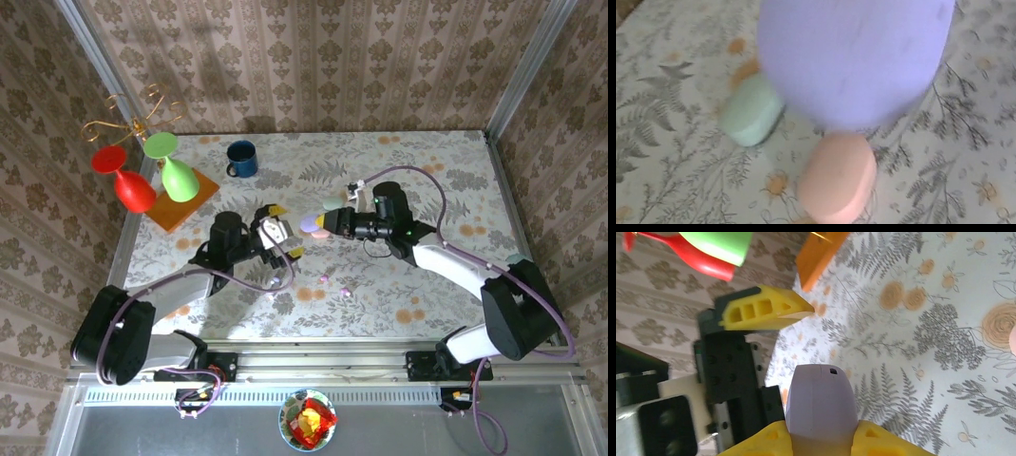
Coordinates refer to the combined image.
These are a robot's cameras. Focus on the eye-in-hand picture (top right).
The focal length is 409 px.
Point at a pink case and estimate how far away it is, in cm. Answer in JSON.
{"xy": [837, 179], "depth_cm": 23.9}
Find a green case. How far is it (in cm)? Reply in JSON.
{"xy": [752, 111], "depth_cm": 30.5}
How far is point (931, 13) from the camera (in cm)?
8.1
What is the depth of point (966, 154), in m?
0.248
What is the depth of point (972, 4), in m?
0.331
